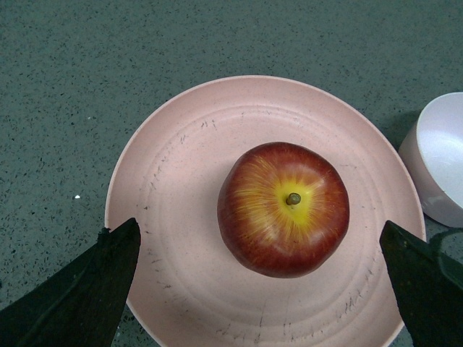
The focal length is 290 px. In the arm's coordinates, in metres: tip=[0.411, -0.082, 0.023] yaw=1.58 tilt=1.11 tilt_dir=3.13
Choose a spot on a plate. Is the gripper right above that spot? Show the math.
Plate: pixel (193, 296)
Spot straight below the gripper: (235, 295)
Offset right in the picture ≈ -0.028 m
Offset up in the picture ≈ -0.002 m
Picture right, in the arm's axes = (cos(yaw), sin(yaw)) = (cos(1.58), sin(1.58)) = (-0.009, 1.000)
Picture up, in the arm's axes = (-sin(yaw), cos(yaw)) = (-1.000, -0.009)
Move = offset right × picture right + offset up × picture up = -0.028 × (-0.009, 1.000) + (-0.002) × (-1.000, -0.009) = (0.002, -0.028) m
Target = tip + move = (0.411, -0.082) + (0.002, -0.028) = (0.413, -0.110) m
Length of the move = √(0.002² + (-0.028)²) = 0.028 m
Lined up (within 0.02 m)? 0.028 ≥ 0.02, so no
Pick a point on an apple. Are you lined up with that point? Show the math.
Apple: pixel (283, 202)
Spot straight below the gripper: (235, 295)
Offset right in the picture ≈ 0.019 m
Offset up in the picture ≈ 0.031 m
Picture right, in the arm's axes = (cos(yaw), sin(yaw)) = (cos(1.58), sin(1.58)) = (-0.009, 1.000)
Picture up, in the arm's axes = (-sin(yaw), cos(yaw)) = (-1.000, -0.009)
Move = offset right × picture right + offset up × picture up = 0.019 × (-0.009, 1.000) + 0.031 × (-1.000, -0.009) = (-0.031, 0.019) m
Target = tip + move = (0.411, -0.082) + (-0.031, 0.019) = (0.380, -0.063) m
Length of the move = √((-0.031)² + 0.019²) = 0.036 m
Lined up (within 0.02 m)? 0.036 ≥ 0.02, so no
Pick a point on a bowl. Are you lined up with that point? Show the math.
Bowl: pixel (431, 148)
Spot straight below the gripper: (235, 295)
Offset right in the picture ≈ 0.177 m
Offset up in the picture ≈ 0.126 m
Picture right, in the arm's axes = (cos(yaw), sin(yaw)) = (cos(1.58), sin(1.58)) = (-0.009, 1.000)
Picture up, in the arm's axes = (-sin(yaw), cos(yaw)) = (-1.000, -0.009)
Move = offset right × picture right + offset up × picture up = 0.177 × (-0.009, 1.000) + 0.126 × (-1.000, -0.009) = (-0.128, 0.176) m
Target = tip + move = (0.411, -0.082) + (-0.128, 0.176) = (0.283, 0.094) m
Length of the move = √((-0.128)² + 0.176²) = 0.218 m
Lined up (within 0.02 m)? 0.218 ≥ 0.02, so no
